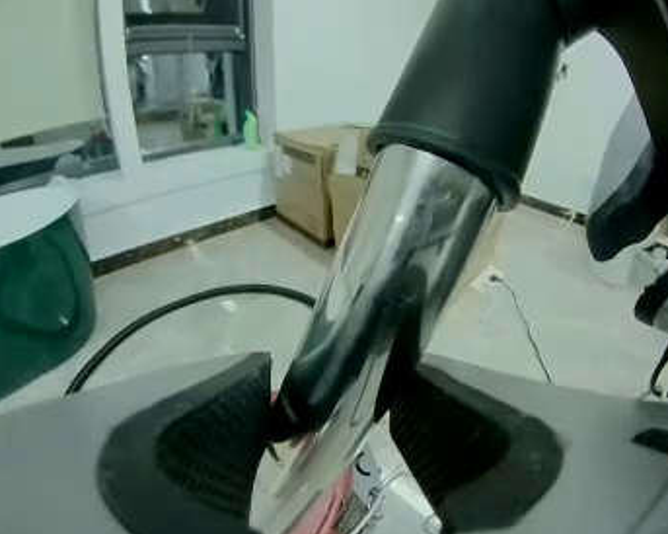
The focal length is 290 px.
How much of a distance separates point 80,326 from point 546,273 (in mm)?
2095

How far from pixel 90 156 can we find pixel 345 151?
1417 mm

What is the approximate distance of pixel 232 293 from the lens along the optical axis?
1236 mm

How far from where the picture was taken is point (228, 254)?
1473mm

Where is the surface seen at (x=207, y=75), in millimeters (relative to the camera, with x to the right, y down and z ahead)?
(-735, -1075, 1363)

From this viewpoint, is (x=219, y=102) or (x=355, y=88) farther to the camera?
(x=355, y=88)

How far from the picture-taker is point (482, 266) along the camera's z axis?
4.408 feet

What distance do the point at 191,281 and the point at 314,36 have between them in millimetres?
1526

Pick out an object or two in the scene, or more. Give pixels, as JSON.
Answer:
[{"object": "black nozzle", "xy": [489, 47]}, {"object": "chrome vacuum wand", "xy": [361, 283]}]

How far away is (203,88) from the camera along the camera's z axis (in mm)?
1390

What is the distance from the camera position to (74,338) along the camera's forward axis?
0.901m

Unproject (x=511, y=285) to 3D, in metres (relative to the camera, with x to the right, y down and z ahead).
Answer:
(0.834, 0.111, 1.290)

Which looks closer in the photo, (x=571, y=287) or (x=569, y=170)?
(x=571, y=287)

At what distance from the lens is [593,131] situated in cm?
145.8

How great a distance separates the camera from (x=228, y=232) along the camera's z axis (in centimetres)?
164.0

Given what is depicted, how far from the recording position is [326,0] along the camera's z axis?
1300 millimetres

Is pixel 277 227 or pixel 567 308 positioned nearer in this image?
pixel 567 308

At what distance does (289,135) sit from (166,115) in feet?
2.345
